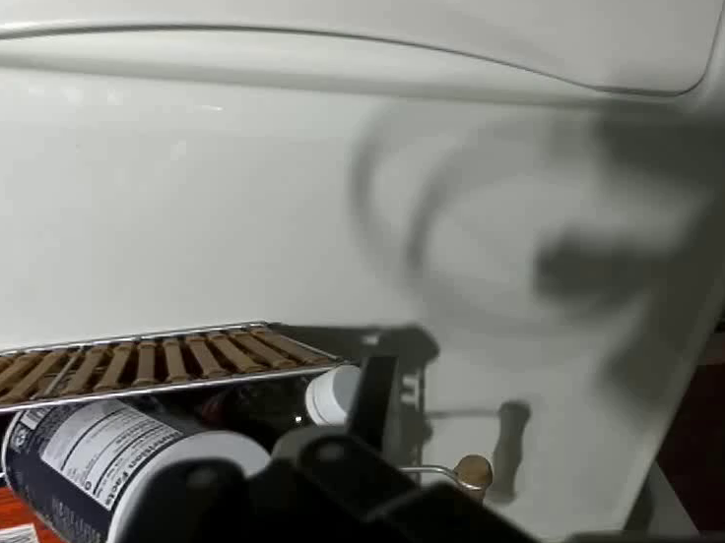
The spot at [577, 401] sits 574 mm from the camera.
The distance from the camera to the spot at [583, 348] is 541 mm.
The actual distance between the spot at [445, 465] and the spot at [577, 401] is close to 122 mm.
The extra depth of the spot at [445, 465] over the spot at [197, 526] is 494 mm.
